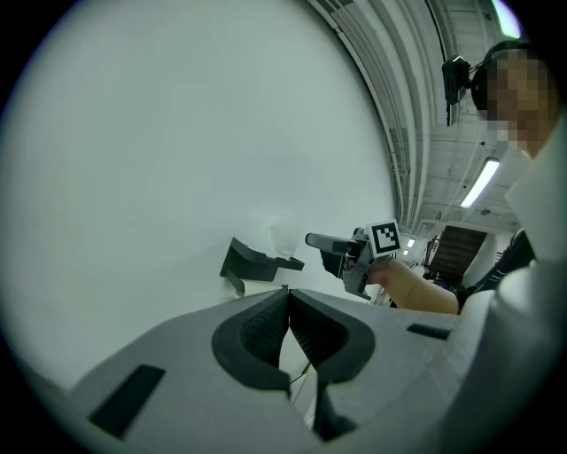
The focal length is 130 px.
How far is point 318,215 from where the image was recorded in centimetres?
49.2

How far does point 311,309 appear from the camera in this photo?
3.01 inches

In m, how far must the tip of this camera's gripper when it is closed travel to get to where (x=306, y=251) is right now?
0.38

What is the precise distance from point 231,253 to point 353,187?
0.69 metres

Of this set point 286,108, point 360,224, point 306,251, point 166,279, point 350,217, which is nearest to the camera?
point 166,279

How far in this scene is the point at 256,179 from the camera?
305 mm

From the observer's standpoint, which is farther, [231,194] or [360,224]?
[360,224]

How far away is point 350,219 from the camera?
70.4 centimetres

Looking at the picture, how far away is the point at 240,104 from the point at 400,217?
145.55 inches

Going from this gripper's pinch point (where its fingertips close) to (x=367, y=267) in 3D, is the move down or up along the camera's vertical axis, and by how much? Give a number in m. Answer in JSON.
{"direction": "down", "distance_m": 0.022}

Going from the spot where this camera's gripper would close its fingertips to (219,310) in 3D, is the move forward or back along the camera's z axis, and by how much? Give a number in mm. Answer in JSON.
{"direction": "back", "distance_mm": 43}

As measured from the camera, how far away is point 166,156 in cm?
17.7

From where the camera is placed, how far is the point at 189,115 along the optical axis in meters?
0.18

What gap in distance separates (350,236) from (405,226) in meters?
3.56

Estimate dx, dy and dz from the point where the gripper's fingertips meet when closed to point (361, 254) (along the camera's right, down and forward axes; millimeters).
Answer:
(131, -3, 108)

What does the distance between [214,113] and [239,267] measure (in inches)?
13.84

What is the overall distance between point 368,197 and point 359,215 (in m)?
0.24

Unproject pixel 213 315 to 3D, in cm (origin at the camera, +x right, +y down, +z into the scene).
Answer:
(-4.1, 5.1, 6.2)

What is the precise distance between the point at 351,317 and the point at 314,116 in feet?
1.83

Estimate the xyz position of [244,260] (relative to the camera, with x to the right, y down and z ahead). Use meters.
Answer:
(-0.100, 0.085, 0.318)

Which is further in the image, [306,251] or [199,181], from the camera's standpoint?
[306,251]

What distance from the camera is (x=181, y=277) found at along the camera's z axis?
224 millimetres

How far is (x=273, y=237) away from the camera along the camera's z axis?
1.124ft

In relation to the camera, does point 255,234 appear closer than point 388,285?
No

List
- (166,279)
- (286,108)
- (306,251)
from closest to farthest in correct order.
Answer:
1. (166,279)
2. (286,108)
3. (306,251)

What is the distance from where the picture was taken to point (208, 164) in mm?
230

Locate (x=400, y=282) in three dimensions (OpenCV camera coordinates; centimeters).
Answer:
(22.3, 11.0, 20.0)
